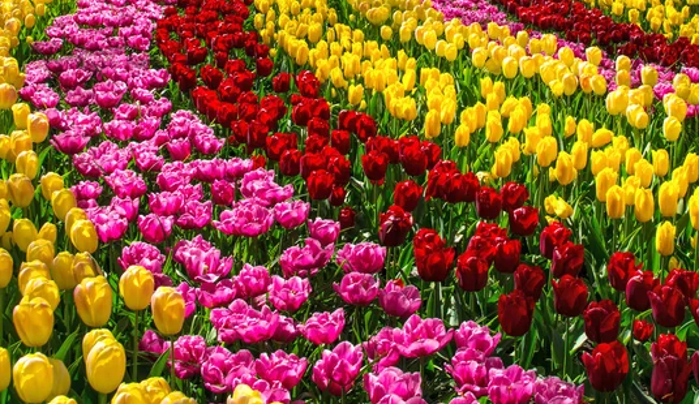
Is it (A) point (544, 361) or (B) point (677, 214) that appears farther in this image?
(B) point (677, 214)

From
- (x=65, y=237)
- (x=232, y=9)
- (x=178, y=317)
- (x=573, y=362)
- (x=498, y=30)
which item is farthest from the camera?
(x=232, y=9)

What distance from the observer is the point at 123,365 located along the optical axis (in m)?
1.91

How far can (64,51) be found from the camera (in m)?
7.10

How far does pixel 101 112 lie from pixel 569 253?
350 centimetres

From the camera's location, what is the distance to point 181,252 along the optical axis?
2942 millimetres

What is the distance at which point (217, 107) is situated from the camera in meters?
4.62

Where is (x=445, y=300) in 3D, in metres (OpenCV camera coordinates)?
(0.31, 0.32, 3.09)

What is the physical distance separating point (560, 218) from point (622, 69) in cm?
191

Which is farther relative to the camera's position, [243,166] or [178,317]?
[243,166]

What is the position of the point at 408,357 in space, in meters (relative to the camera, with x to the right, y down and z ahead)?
(0.16, 0.43, 2.64)

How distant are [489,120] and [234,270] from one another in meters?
1.41

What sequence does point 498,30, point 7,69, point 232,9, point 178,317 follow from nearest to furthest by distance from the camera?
point 178,317, point 7,69, point 498,30, point 232,9

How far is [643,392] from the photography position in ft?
8.45

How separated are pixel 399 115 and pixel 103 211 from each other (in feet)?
5.76

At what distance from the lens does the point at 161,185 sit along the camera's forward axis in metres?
3.58

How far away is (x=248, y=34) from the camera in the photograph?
21.2 feet

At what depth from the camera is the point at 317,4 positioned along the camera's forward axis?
778 cm

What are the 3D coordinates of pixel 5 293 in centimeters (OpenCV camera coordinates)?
(-105, 28, 288)

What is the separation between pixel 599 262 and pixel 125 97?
10.9 ft

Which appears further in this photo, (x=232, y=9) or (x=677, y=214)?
(x=232, y=9)

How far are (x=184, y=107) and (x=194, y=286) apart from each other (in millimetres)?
2567

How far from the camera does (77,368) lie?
2.47 meters
